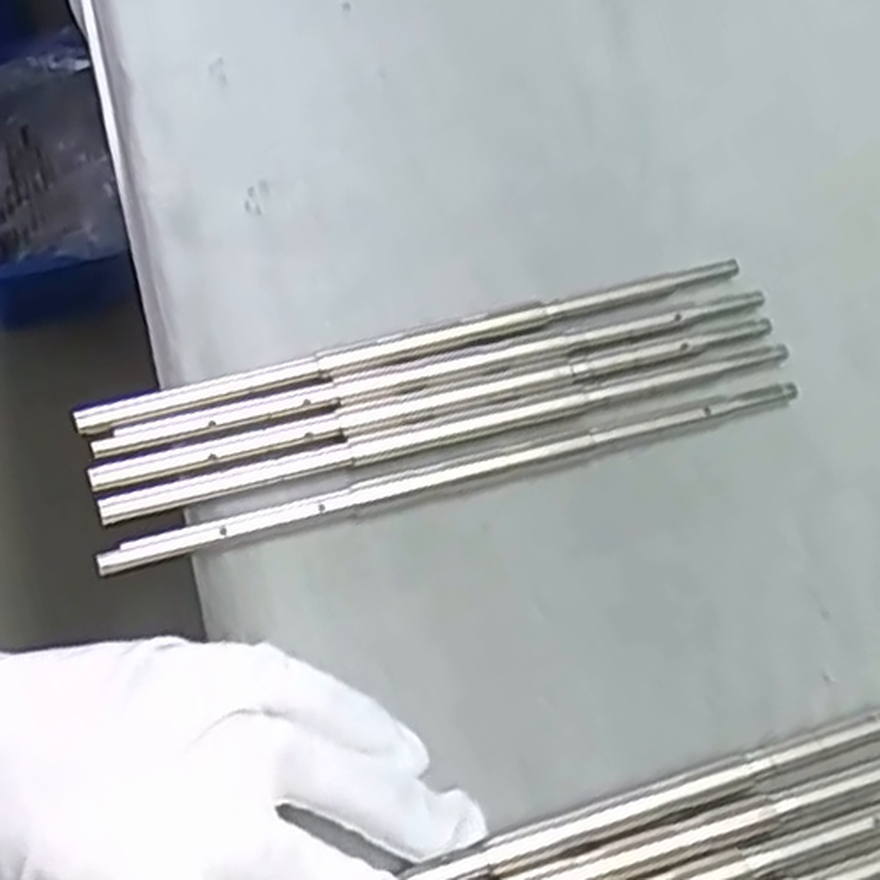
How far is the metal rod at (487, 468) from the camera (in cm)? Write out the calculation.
Opposite edges: (96, 565), (796, 389)
Real span ≈ 20.8 cm
Span in the image = √((796 - 96)² + (565 - 389)²) = 722 px
Focal length ≈ 1080 px
Distance = focal length × real span / span in the image = 1080 × 20.8 / 722 = 31.1 cm
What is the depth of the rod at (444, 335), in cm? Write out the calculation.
Opposite edges: (75, 423), (737, 273)
Real span ≈ 20.6 cm
Span in the image = √((737 - 75)² + (423 - 273)²) = 679 px
Distance = focal length × real span / span in the image = 1080 × 20.6 / 679 = 32.8 cm
